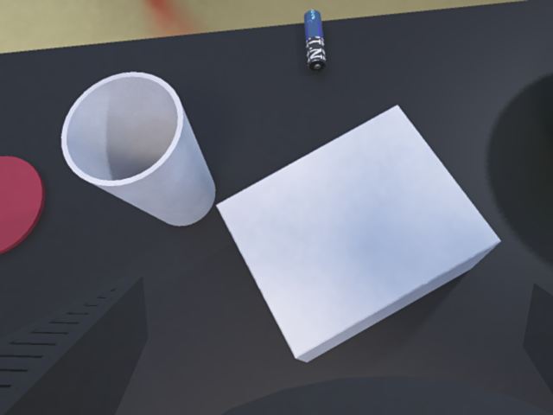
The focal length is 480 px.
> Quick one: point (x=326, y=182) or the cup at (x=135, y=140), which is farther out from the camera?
cup at (x=135, y=140)
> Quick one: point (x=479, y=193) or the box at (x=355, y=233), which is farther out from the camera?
point (x=479, y=193)
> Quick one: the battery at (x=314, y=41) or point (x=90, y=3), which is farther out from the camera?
point (x=90, y=3)
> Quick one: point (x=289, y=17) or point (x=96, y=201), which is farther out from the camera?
point (x=289, y=17)
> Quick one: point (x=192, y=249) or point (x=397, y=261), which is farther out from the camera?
point (x=192, y=249)
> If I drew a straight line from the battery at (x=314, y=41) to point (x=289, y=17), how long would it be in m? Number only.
1.288
